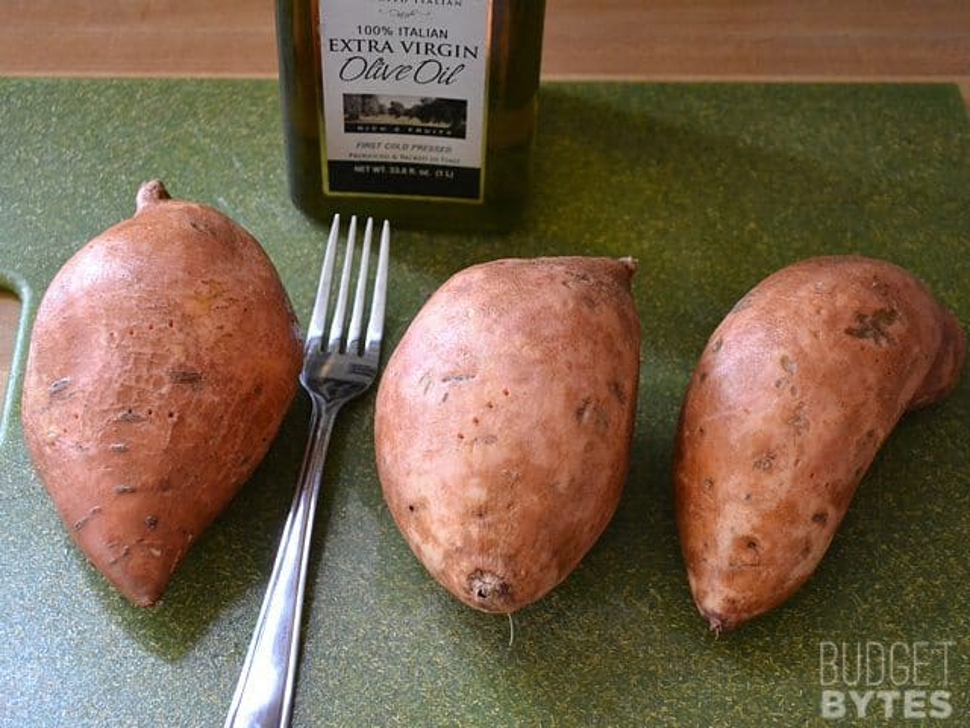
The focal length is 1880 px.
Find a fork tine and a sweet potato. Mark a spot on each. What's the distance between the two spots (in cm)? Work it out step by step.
Fork tine: pixel (379, 293), depth ≈ 67.8 cm
Sweet potato: pixel (156, 382), depth ≈ 57.8 cm
Difference across the image ≈ 7.0 cm
Depth difference = 67.8 - 57.8 = 10.0 cm
Distance = sqrt(difference across the image^2 + depth difference^2) = sqrt(7.0^2 + 10.0^2) = 12.2 cm
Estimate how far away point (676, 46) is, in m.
0.842
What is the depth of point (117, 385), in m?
0.575
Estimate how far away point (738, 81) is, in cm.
81.6
